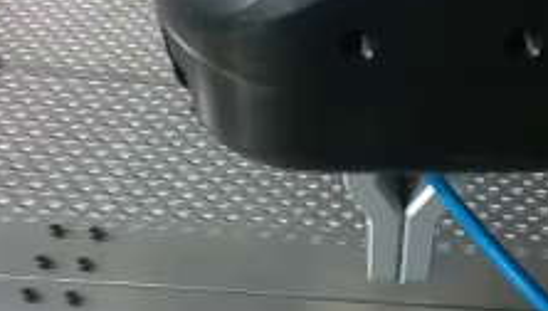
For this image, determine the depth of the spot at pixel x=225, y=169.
0.63 metres
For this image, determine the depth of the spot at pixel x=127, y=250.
0.57 metres
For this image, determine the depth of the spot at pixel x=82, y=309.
0.53 metres
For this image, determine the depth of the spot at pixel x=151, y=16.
0.79 metres
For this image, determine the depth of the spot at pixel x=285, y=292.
0.54 metres
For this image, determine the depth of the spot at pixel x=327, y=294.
0.54 metres
